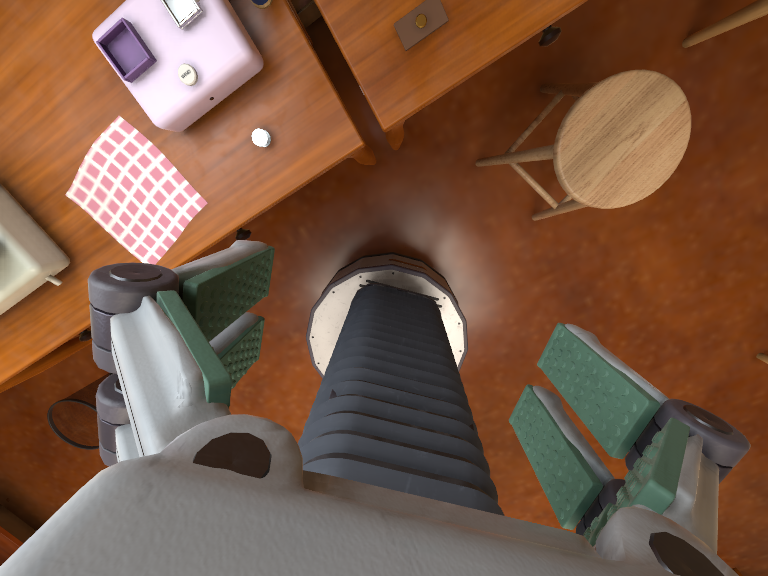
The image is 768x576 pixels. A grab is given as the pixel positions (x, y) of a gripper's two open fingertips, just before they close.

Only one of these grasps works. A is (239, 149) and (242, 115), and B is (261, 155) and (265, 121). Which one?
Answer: B

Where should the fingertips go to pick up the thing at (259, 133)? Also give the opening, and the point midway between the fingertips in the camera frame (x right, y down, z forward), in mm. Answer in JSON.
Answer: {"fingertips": [[260, 154], [264, 122]], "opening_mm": 42, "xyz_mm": [-169, -208, 430]}

